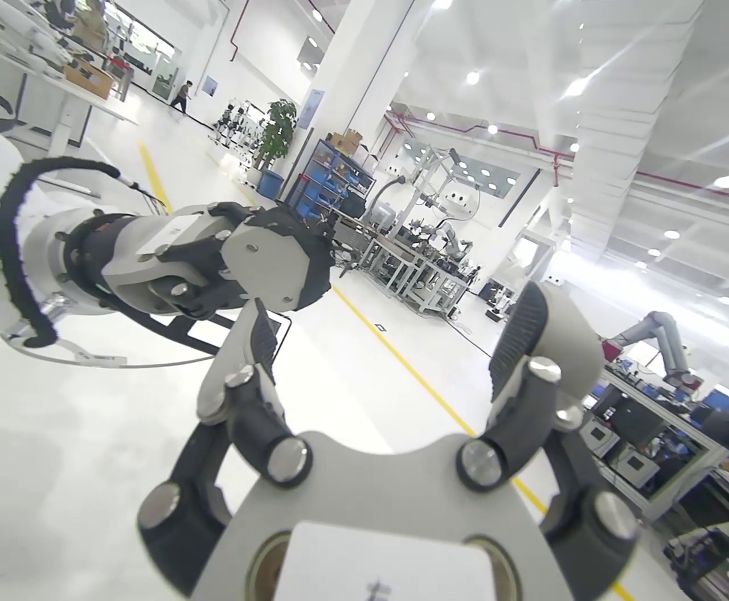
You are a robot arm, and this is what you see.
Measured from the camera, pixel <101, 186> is 80 inches away.
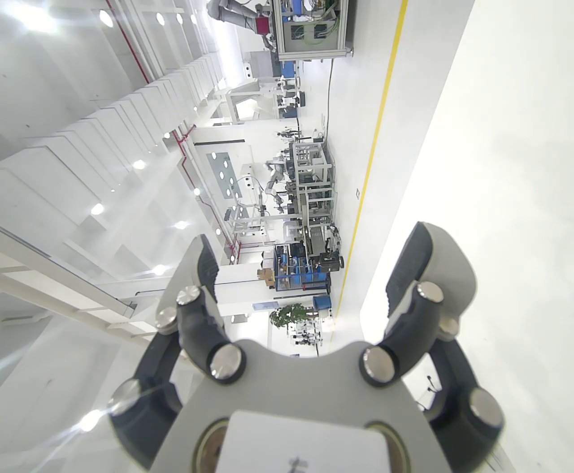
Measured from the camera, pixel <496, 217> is 9 inches away.
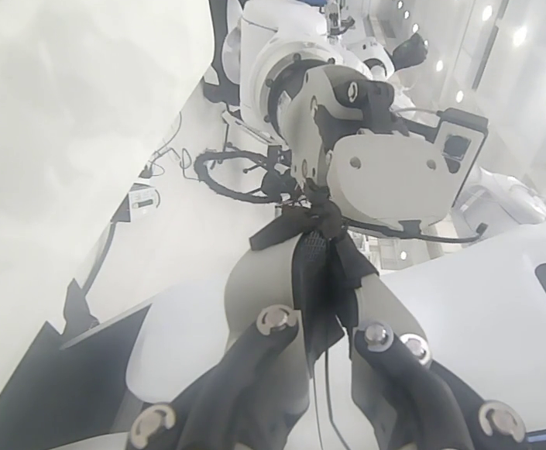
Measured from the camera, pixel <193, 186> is 99 inches away.
